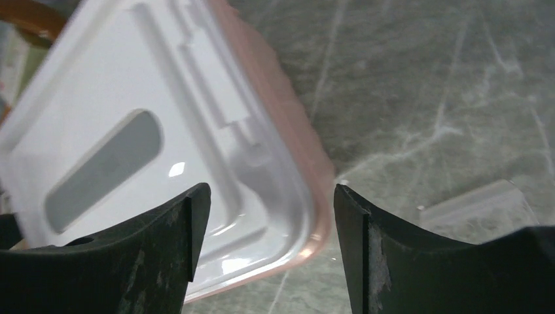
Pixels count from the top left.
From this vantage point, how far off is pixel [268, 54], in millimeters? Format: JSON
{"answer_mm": 294}

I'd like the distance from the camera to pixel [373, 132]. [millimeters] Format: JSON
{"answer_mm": 280}

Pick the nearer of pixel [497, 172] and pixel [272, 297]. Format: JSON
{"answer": "pixel [497, 172]"}

